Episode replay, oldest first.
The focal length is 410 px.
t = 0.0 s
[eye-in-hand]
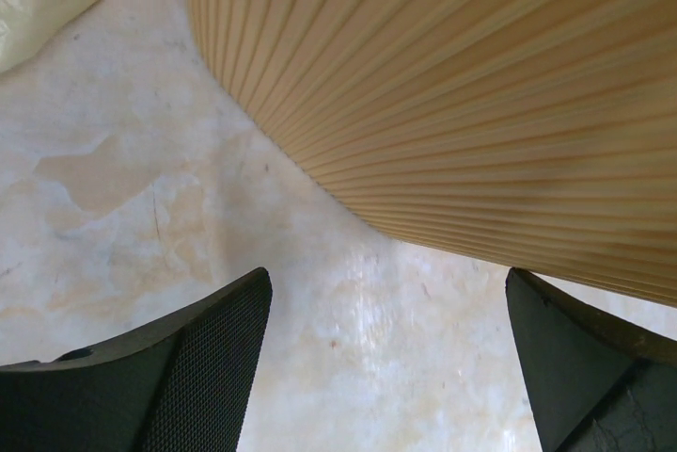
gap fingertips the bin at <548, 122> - 8.4 cm.
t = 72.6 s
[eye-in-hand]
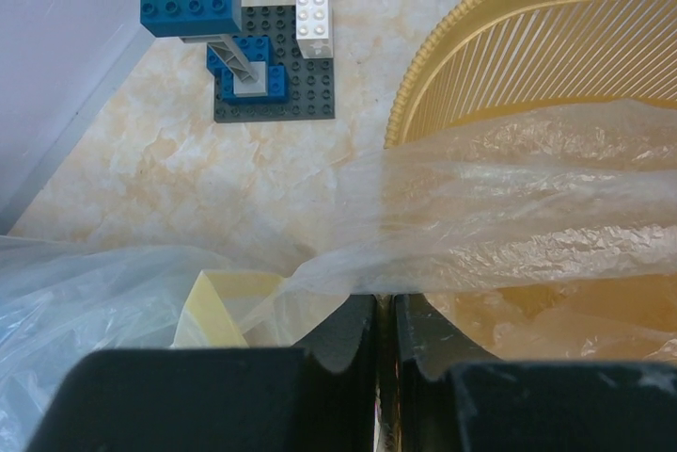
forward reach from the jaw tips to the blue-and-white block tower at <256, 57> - 31.4 cm.
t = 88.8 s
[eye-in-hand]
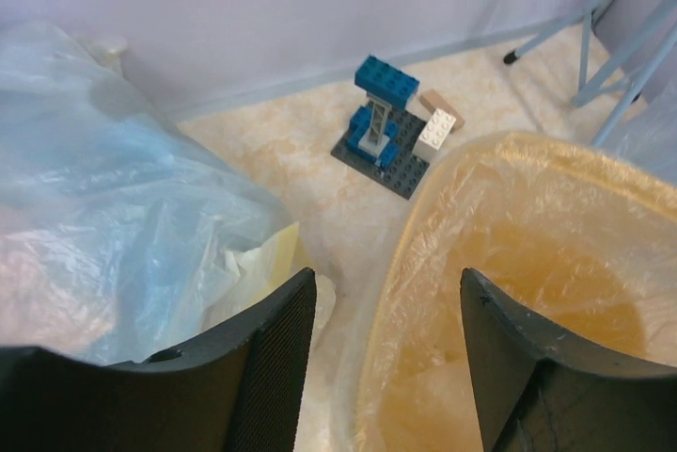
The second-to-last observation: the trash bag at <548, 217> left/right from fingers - Right: 4.6 cm.
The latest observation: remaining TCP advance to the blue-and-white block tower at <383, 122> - 34.0 cm.
